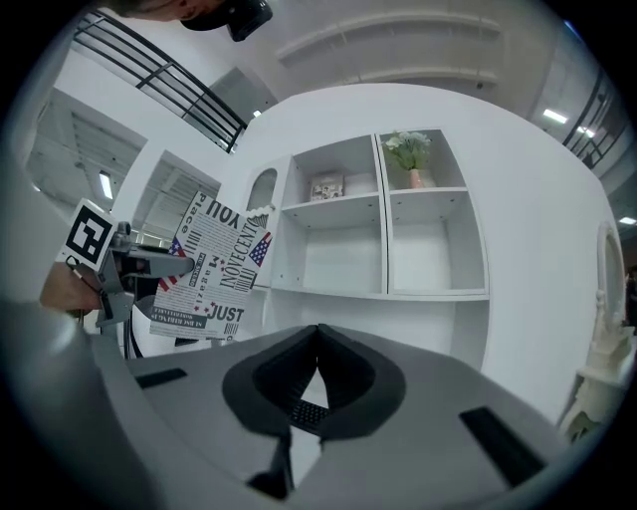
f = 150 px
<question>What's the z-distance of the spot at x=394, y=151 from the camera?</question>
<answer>18 in</answer>
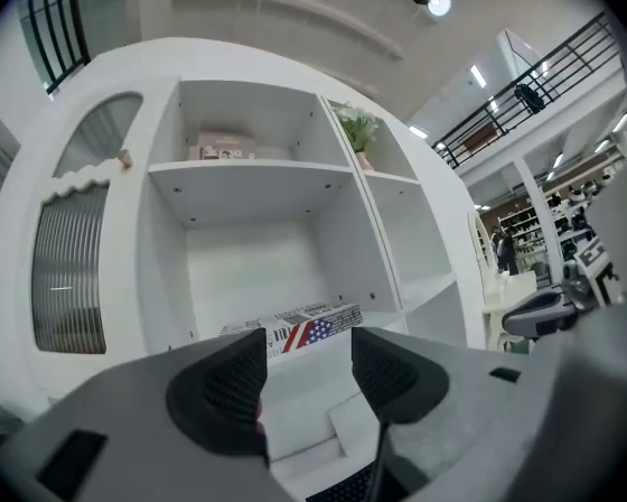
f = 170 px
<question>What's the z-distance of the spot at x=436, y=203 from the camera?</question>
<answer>39 in</answer>
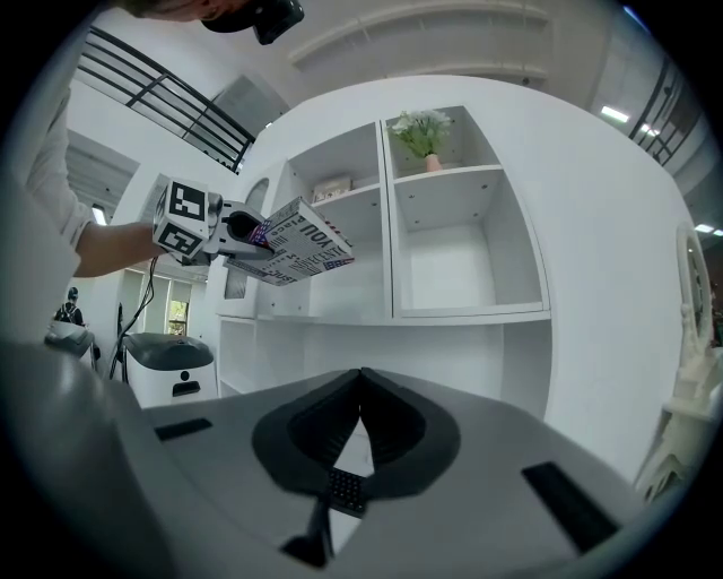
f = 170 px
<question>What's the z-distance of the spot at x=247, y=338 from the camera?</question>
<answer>26 in</answer>
